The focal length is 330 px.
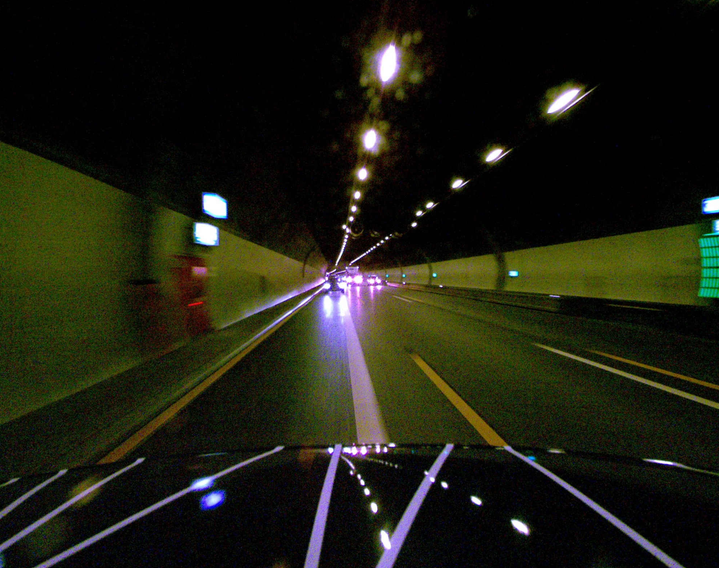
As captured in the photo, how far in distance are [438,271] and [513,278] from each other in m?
18.0

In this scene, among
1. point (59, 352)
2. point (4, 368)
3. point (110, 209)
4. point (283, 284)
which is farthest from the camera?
point (283, 284)

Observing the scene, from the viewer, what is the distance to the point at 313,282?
1880 inches

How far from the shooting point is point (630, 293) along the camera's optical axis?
50.9 ft

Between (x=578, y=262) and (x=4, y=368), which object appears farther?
(x=578, y=262)

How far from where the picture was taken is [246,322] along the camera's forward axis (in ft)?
38.1

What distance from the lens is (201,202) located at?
7772 millimetres

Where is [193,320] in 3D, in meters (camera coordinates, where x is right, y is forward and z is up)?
(-4.33, 8.28, -0.96)

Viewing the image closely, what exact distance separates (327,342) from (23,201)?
6.20 meters

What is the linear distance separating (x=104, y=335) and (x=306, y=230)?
19580mm

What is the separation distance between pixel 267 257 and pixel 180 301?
9.32 m

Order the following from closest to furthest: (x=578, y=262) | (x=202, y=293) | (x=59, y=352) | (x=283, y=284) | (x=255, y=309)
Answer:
(x=59, y=352) → (x=202, y=293) → (x=255, y=309) → (x=578, y=262) → (x=283, y=284)

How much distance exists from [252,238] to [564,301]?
17354mm

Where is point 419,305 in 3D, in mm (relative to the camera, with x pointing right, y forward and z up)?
(3395, 19715, -1277)

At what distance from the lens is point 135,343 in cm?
556

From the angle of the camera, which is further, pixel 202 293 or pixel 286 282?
pixel 286 282

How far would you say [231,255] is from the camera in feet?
36.6

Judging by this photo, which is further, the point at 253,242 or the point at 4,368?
the point at 253,242

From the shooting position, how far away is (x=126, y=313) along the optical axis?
5506 mm

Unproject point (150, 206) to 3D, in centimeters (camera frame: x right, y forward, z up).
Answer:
(-388, 580, 143)

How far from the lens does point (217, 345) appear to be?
781 centimetres

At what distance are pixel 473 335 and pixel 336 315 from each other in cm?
621

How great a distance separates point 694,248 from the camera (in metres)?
12.7
